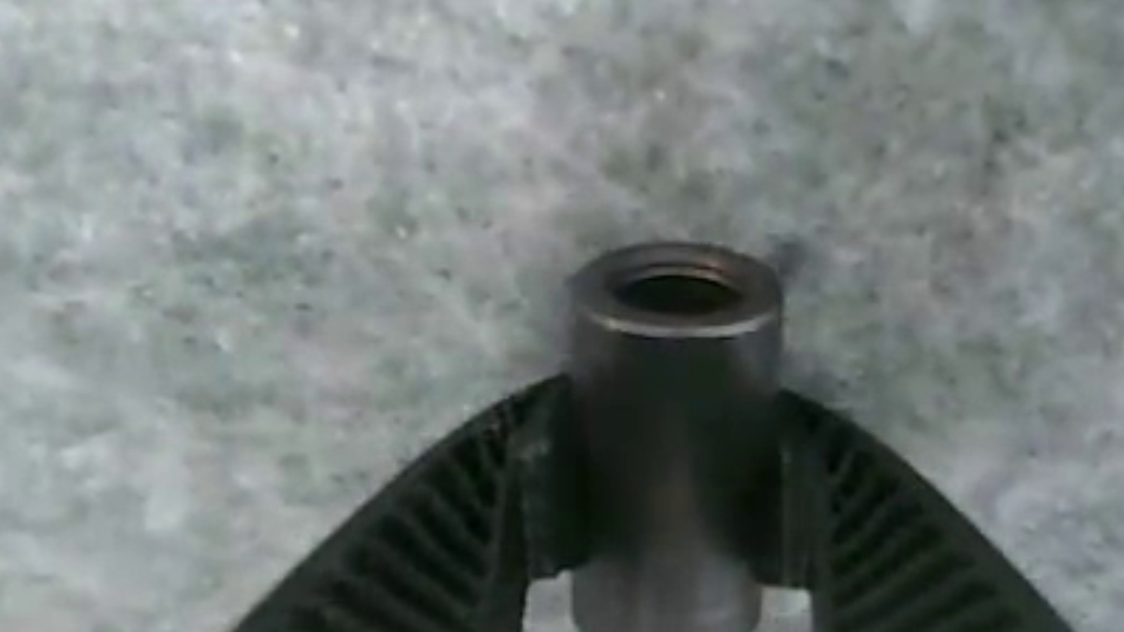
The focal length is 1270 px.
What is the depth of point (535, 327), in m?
0.123
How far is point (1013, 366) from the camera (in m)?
0.124
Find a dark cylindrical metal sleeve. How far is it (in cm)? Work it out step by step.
Location: (672, 318)
Edge pixels: (580, 456), (776, 456)
Span in pixels = 776 - 580 = 196 px
Real span ≈ 1.8 cm
Distance = focal length × real span / span in pixels = 1270 × 1.8 / 196 = 11.7 cm
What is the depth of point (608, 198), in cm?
11.9
